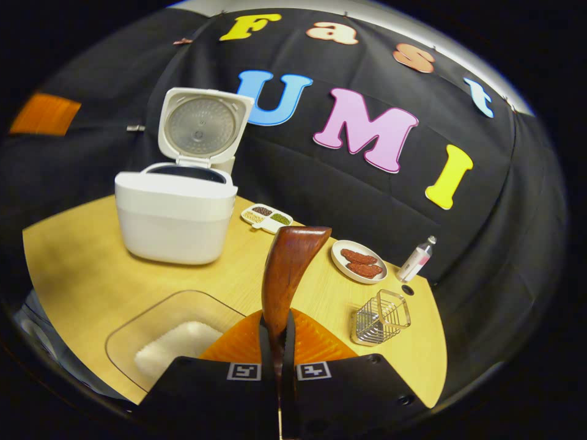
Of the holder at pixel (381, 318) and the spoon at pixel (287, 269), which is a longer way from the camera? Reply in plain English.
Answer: Given the holder at pixel (381, 318) and the spoon at pixel (287, 269), the farther one from the lens is the holder.
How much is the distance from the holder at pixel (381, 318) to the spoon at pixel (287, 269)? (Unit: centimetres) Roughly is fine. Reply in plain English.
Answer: distance from the holder at pixel (381, 318) to the spoon at pixel (287, 269) is roughly 27 cm
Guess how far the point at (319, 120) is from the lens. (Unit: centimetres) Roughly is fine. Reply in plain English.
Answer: Seen from the camera, the point at (319, 120) lies at a depth of 65 cm.
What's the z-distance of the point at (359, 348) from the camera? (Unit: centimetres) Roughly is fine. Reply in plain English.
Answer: The distance from the camera to the point at (359, 348) is 27 cm.
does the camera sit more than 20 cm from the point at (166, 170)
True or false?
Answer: True.
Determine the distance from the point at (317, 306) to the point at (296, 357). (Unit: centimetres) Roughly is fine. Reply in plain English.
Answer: The segment joining the point at (317, 306) and the point at (296, 357) has a length of 32 cm.
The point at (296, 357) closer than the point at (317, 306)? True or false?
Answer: True.
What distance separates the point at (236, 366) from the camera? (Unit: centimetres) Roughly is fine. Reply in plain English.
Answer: The photo places the point at (236, 366) at a depth of 6 cm.
